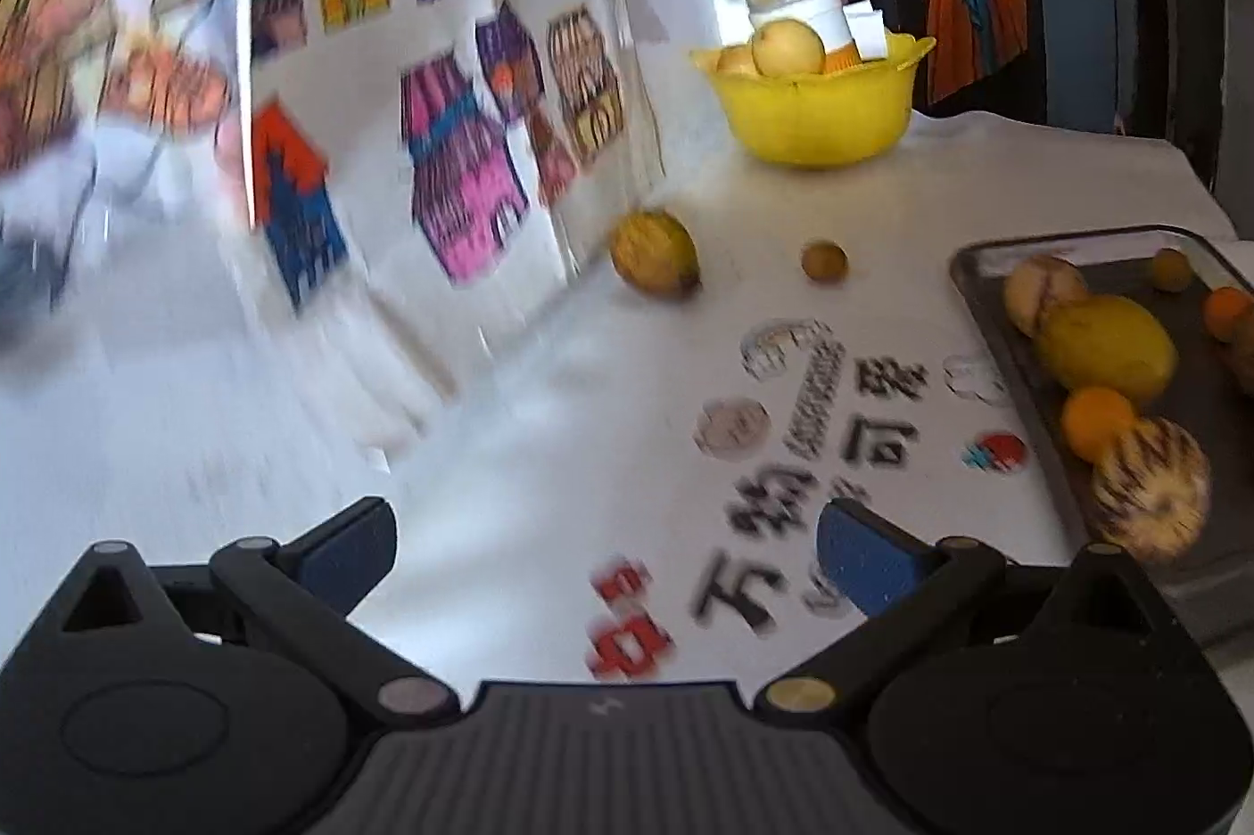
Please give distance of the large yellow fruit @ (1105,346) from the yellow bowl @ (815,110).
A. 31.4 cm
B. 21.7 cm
A. 31.4 cm
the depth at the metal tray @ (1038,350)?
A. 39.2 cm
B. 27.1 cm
B. 27.1 cm
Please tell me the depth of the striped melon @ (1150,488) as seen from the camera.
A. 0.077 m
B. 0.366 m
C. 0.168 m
C. 0.168 m
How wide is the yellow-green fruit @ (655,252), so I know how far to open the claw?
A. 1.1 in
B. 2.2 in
B. 2.2 in
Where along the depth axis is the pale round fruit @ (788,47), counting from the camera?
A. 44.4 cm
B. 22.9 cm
A. 44.4 cm
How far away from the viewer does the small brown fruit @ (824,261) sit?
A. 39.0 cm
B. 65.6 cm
A. 39.0 cm
